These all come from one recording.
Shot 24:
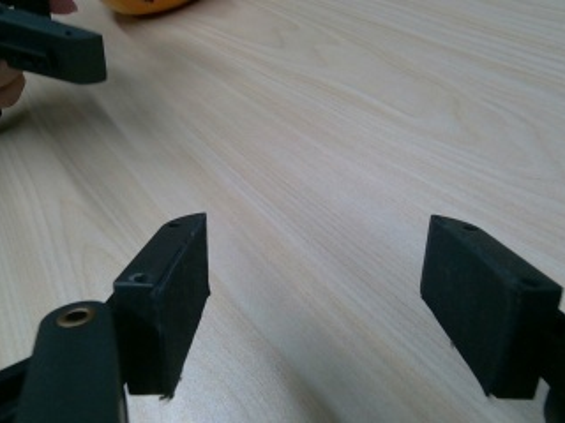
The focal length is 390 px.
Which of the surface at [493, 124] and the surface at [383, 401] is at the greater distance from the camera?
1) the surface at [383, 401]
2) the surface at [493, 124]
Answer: 2)
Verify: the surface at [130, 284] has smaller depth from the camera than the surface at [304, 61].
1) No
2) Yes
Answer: 2)
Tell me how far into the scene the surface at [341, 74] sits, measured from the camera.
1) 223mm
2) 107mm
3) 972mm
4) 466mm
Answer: 1)
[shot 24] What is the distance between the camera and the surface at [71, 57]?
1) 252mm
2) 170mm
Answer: 2)
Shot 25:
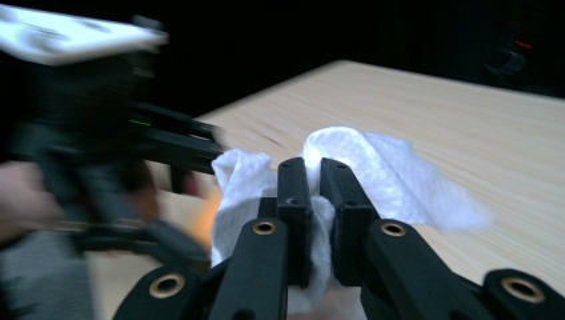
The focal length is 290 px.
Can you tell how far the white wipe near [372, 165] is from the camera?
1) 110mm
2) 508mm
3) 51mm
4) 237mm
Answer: 1)
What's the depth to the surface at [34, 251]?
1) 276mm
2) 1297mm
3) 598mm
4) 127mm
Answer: 2)
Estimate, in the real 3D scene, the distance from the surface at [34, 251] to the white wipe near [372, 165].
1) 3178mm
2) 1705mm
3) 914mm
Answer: 2)
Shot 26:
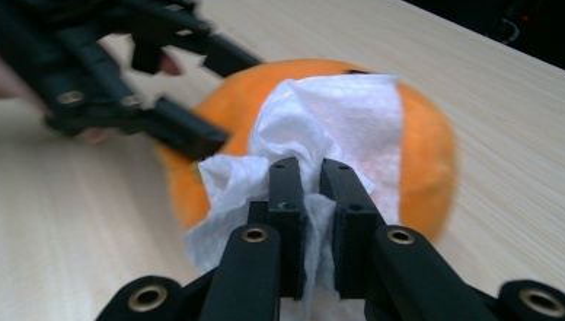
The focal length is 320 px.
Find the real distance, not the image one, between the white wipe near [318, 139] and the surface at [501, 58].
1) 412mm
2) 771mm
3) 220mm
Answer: 1)
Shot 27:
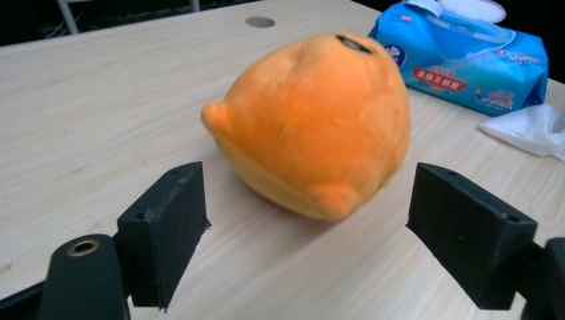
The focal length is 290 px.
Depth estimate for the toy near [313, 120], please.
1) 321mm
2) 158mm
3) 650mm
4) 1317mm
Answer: 2)
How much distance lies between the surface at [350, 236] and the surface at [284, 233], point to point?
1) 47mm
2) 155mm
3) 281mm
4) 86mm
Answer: 1)
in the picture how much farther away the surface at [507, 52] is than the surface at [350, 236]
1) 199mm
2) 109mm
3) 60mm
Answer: 2)
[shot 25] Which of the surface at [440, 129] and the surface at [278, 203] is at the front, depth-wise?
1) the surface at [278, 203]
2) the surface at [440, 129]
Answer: 1)
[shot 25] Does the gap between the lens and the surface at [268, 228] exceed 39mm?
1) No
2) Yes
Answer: 2)
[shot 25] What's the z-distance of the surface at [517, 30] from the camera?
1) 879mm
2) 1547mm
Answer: 2)
